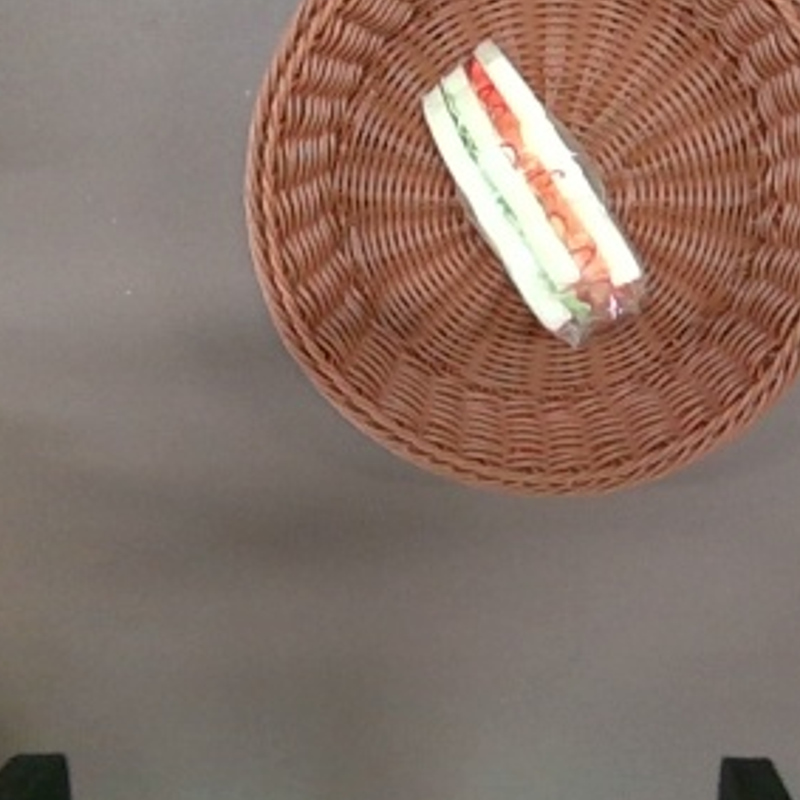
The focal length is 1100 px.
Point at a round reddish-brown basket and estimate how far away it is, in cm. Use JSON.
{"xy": [366, 267], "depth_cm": 57.2}
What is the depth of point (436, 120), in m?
0.515
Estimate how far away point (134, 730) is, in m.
0.677
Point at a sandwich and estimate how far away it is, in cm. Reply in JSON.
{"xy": [535, 190], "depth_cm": 47.7}
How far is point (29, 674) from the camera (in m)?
0.665
